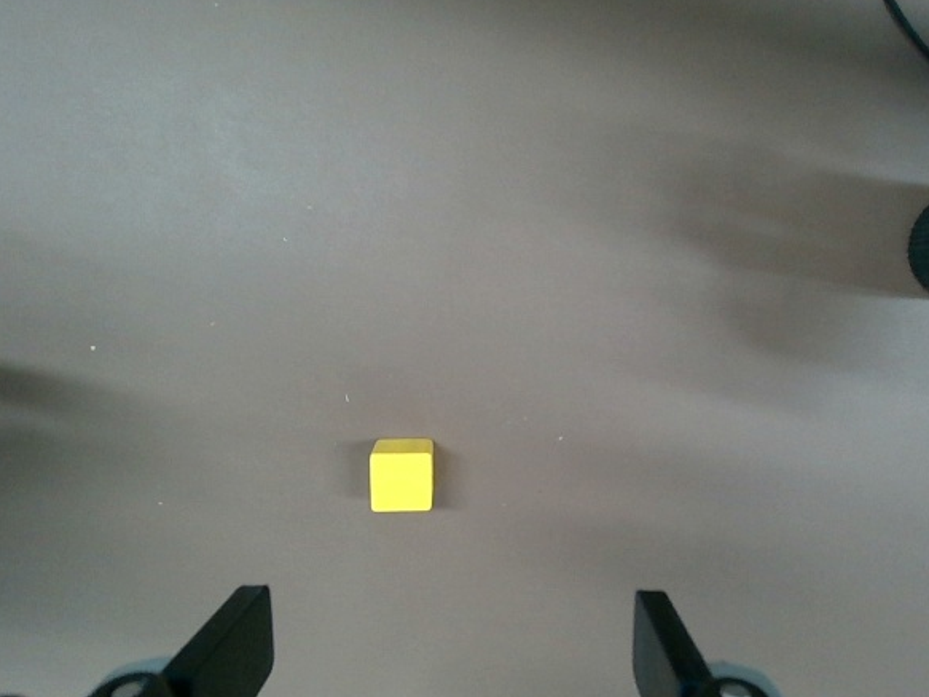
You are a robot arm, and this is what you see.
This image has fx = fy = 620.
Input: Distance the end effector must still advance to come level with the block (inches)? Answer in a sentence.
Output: It's 13.2 inches.
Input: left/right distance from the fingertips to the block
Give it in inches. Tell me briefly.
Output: Around 2.6 inches to the left.
